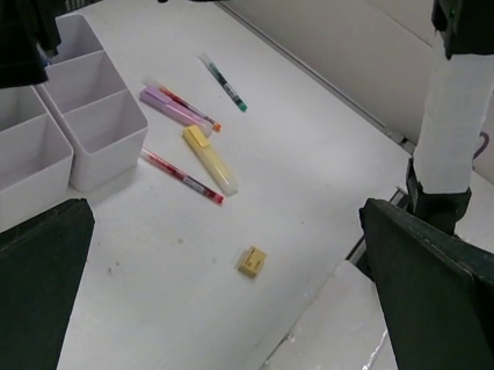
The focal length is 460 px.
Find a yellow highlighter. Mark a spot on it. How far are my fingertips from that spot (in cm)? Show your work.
Where the fingertips would meet: at (226, 208), depth ≈ 14.9 cm
Yellow highlighter: at (193, 135), depth ≈ 64.3 cm
Ahead = object depth - fingertip depth = 64.3 - 14.9 = 49.4 cm
Right of the fingertips ≈ -6.7 cm
Down from the fingertips ≈ -4.9 cm
Distance = √(ahead² + right² + down²) = √(49.4² + (-6.7)² + (-4.9)²) = 50.1 cm
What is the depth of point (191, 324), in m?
0.47
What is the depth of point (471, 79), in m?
0.42
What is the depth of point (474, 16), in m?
0.37
